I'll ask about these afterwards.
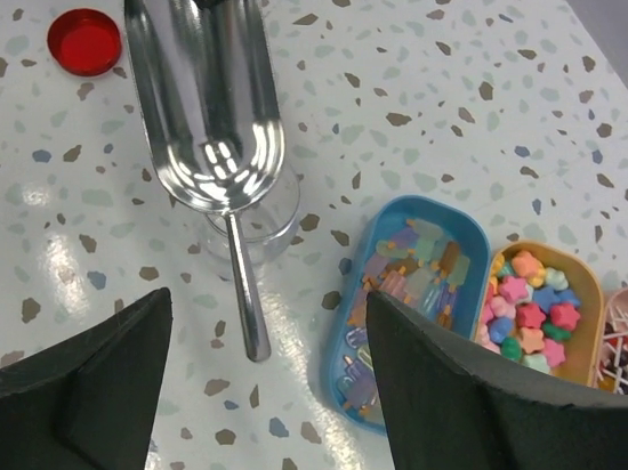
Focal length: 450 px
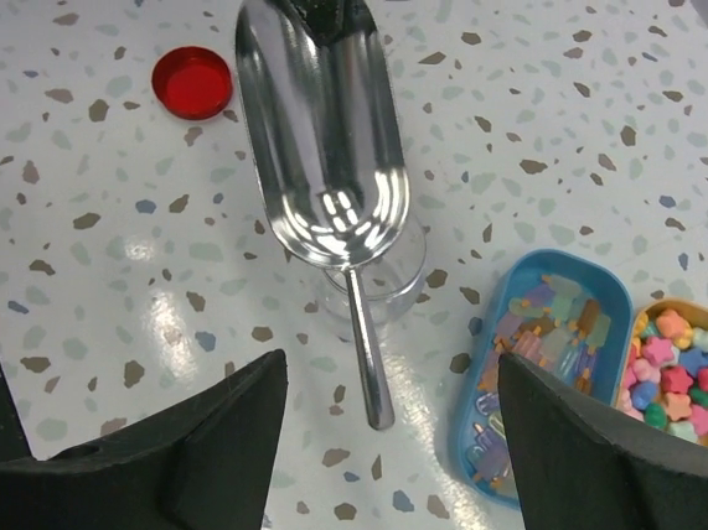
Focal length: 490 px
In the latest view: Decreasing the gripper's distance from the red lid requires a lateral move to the left.
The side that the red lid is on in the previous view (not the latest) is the left.
